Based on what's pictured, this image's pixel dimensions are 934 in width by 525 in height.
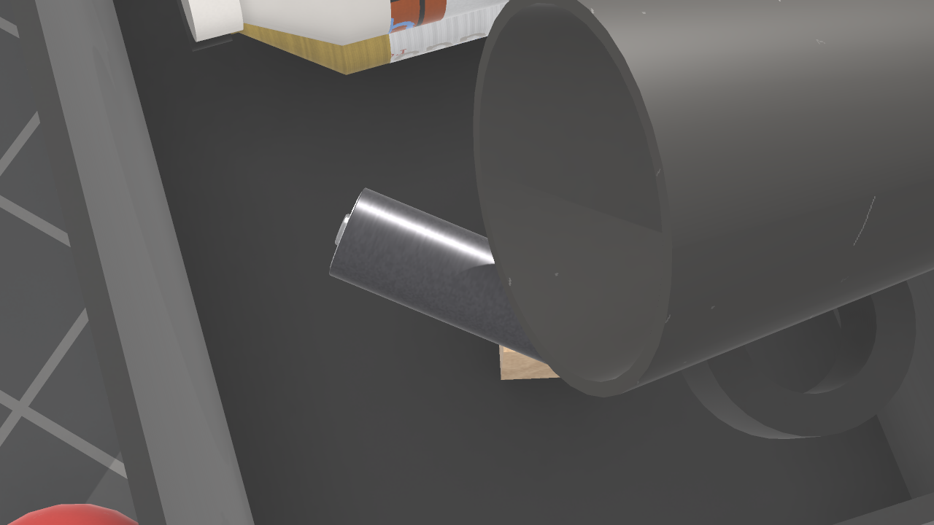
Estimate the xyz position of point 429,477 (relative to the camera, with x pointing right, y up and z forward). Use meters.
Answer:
(-0.011, -0.065, 0.483)

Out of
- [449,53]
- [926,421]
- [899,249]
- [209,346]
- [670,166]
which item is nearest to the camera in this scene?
[670,166]

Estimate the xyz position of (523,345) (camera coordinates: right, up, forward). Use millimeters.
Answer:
(12, -18, 349)

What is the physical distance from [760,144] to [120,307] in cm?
11.7

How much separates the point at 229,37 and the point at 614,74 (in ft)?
0.651

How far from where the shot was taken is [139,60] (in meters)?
0.532

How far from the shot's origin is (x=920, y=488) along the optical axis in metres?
0.472

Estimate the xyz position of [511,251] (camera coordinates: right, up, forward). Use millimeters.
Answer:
(9, 2, 334)

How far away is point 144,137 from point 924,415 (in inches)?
9.78

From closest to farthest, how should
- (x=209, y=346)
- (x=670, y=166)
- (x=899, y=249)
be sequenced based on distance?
(x=670, y=166)
(x=899, y=249)
(x=209, y=346)

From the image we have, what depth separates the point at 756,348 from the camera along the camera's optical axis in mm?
498

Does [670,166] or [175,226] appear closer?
[670,166]

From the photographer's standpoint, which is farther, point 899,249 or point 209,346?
point 209,346

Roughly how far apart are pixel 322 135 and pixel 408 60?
0.039 metres

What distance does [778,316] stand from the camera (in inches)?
11.63

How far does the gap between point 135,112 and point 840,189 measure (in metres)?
0.264

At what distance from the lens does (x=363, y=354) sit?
497mm

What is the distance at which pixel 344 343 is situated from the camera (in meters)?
0.498

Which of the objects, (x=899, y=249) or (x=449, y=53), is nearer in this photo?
(x=899, y=249)

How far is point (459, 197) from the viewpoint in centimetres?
51.5

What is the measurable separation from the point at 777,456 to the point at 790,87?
226 millimetres

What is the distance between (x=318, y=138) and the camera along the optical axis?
52.3cm

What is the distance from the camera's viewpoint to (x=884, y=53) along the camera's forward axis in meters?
0.296
